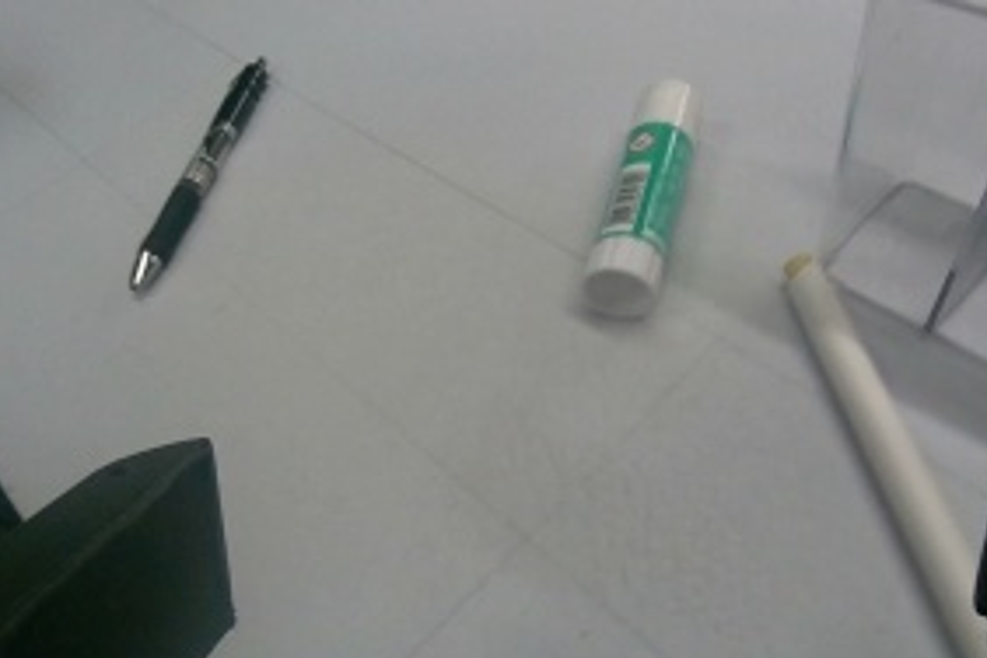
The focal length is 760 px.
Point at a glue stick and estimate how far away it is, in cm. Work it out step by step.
Pixel: (638, 197)
Opposite edges: (611, 190), (679, 208)
Apparent size = √((679 - 611)² + (208 - 190)²) = 70 px
True size ≈ 2.4 cm
Distance from the camera = focal length · true size / apparent size = 760 · 2.4 / 70 = 26.1 cm
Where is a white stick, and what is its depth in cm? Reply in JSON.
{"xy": [890, 474], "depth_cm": 20.8}
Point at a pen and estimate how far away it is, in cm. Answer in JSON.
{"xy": [201, 169], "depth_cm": 33.3}
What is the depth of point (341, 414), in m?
0.26
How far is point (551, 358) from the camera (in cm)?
25.7
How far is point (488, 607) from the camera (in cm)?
21.6
